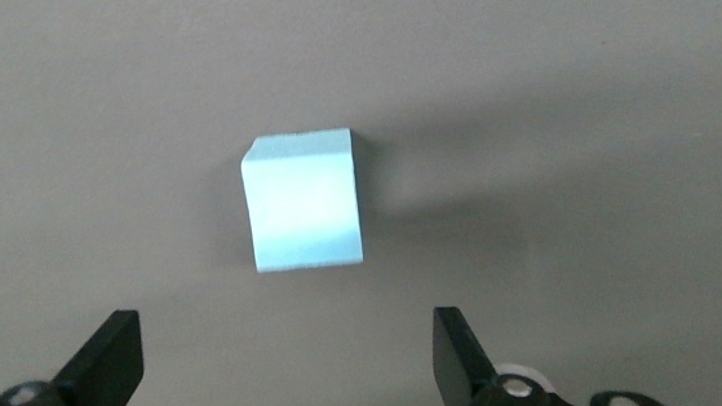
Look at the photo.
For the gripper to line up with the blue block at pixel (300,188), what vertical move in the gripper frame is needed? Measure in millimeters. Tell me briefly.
You need 36 mm up.
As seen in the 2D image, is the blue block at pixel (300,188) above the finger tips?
Yes.
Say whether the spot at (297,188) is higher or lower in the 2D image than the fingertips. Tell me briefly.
In the 2D image, the spot at (297,188) appears higher than the fingertips.
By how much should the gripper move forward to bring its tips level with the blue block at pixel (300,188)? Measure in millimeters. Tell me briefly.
Roughly 92 mm ahead of the tips.
